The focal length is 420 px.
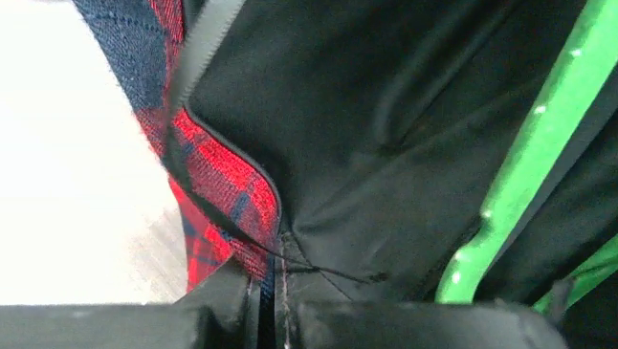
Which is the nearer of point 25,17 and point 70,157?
point 70,157

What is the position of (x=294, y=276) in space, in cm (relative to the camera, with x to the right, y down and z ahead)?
(-0.4, 2.4, 9.6)

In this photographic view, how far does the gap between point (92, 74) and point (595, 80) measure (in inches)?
19.45

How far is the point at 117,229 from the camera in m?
0.383

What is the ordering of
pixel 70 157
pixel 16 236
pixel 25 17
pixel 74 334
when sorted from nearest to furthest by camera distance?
pixel 74 334 → pixel 16 236 → pixel 70 157 → pixel 25 17

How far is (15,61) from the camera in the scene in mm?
442

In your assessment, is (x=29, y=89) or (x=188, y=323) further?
(x=29, y=89)

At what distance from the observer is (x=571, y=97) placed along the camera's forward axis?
12.8cm

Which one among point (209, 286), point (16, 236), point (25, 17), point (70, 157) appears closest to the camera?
point (209, 286)

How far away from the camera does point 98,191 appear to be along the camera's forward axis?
0.395 meters

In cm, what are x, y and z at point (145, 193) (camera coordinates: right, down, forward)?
(-16.9, 2.0, 41.5)

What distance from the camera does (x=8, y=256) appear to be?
33.1cm

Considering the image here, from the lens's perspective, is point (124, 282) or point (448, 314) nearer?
point (448, 314)

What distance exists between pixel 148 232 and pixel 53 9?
0.337 metres

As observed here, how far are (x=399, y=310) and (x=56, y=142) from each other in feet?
1.511

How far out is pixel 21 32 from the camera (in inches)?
18.40

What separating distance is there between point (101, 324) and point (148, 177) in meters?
0.424

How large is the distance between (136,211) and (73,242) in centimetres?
6.4

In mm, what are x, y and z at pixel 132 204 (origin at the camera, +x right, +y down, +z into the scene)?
(-178, 30, 403)

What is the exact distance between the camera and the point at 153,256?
1.251 ft

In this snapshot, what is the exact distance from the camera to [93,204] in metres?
0.387

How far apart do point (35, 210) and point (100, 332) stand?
0.407 meters

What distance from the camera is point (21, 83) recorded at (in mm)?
429
